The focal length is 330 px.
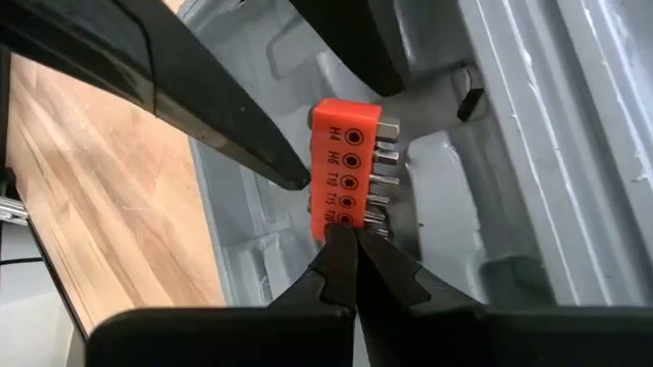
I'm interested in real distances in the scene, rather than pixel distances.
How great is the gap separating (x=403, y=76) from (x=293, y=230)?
8.0 centimetres

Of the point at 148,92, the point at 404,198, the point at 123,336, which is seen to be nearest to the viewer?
the point at 123,336

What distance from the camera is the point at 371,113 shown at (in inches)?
3.62

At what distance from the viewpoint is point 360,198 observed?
0.335 feet

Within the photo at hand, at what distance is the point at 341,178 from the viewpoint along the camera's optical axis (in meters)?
0.101

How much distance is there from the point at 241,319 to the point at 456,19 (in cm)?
9.9

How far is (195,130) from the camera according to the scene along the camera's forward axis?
0.069 meters

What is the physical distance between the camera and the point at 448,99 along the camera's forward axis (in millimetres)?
100

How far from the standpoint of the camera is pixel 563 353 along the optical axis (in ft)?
0.120

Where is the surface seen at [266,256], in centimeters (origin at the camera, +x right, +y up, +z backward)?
(-2.7, -3.2, -14.9)

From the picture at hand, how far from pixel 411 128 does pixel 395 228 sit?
0.034 metres

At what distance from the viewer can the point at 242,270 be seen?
0.151 metres

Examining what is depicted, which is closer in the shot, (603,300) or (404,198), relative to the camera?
(603,300)

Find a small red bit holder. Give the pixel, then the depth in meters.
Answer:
[347, 163], 0.098 meters

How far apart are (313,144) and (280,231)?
60 millimetres

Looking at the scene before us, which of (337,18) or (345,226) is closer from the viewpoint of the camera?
(337,18)

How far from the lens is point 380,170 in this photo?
0.374 ft

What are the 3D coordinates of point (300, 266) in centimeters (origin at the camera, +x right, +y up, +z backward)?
(-1.1, -3.4, -13.9)
